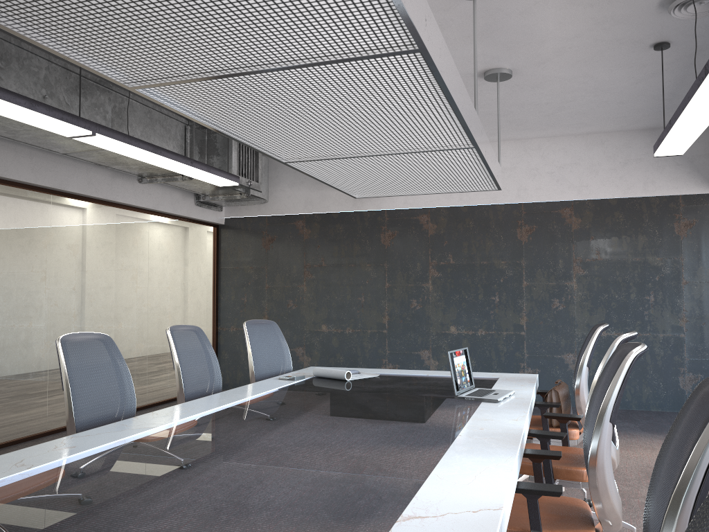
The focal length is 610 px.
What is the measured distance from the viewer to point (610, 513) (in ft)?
7.62

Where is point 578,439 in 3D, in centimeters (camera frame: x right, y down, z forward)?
(154, 119, 422)

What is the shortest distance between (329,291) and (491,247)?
90.4 inches

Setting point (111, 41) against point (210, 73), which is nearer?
point (111, 41)

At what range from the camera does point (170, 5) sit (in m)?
2.02

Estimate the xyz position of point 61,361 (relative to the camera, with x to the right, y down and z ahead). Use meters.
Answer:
(-1.49, 0.49, 3.13)

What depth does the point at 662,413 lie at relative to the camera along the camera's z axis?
277 inches

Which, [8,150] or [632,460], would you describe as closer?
[632,460]

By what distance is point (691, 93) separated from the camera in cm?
350

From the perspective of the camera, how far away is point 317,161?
14.3ft

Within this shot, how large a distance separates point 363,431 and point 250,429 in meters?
0.52

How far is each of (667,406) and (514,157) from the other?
11.5 feet

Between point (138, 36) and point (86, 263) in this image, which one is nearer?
point (138, 36)

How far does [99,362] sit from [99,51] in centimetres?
171

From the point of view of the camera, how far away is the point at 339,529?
1606 mm

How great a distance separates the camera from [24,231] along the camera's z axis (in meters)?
5.86

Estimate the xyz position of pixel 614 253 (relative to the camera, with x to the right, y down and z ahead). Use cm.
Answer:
(315, -15, 744)

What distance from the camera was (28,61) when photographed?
4.62m

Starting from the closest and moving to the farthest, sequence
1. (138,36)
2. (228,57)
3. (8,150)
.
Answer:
(138,36), (228,57), (8,150)

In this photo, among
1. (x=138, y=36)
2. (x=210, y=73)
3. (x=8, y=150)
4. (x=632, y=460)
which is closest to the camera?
(x=138, y=36)

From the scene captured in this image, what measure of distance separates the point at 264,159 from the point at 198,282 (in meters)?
1.97

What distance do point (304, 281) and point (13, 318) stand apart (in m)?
3.88

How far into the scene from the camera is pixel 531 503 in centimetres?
229
